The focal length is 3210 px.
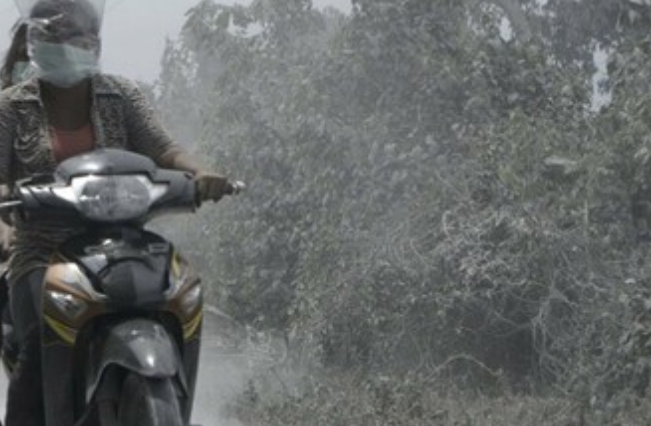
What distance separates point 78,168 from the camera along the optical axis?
34.9 feet

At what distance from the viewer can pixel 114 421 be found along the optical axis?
1068 centimetres

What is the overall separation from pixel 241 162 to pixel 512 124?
4487mm

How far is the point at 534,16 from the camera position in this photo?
65.9 meters

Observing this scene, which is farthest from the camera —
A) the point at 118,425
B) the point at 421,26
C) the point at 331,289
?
the point at 421,26

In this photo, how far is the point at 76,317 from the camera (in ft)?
34.9

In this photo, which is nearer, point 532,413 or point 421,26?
point 532,413

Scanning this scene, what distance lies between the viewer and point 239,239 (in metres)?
29.2

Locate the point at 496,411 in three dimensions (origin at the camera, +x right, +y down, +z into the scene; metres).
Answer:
(1.13, 1.30, 21.09)

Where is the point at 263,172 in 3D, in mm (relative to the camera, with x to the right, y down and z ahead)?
(-567, -375, 29474)

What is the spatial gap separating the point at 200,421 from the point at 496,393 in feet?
8.09

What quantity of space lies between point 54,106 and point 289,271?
16.4m

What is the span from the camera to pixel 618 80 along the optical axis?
27.9 metres

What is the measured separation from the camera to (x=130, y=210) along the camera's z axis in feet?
34.8

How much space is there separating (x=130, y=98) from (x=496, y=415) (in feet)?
29.9

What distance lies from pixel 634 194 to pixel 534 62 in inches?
206

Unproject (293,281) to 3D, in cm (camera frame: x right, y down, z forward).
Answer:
(-27, 59, 2754)

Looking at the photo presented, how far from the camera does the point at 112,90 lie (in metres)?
11.9

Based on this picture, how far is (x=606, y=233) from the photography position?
2402 cm

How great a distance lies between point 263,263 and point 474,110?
2.32m

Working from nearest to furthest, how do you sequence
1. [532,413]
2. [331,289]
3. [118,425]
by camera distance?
[118,425] → [532,413] → [331,289]

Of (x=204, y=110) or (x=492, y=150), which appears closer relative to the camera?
(x=492, y=150)

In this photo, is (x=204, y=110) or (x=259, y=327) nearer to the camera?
(x=259, y=327)
